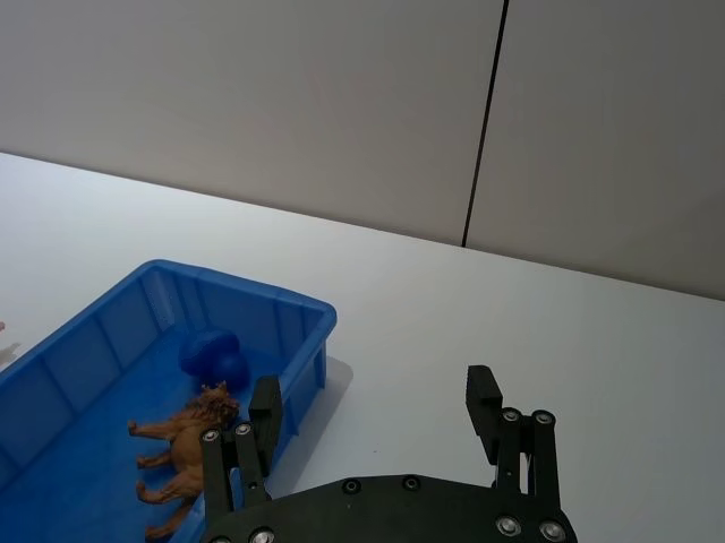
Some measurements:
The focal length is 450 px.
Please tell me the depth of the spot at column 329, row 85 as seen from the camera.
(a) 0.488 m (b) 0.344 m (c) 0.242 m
(a) 0.488 m
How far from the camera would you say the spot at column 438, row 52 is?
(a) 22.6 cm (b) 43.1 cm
(b) 43.1 cm
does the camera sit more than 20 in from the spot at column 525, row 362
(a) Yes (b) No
(b) No
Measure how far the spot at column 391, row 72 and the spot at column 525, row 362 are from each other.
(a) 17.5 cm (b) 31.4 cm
(b) 31.4 cm
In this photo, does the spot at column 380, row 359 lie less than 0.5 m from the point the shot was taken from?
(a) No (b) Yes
(b) Yes
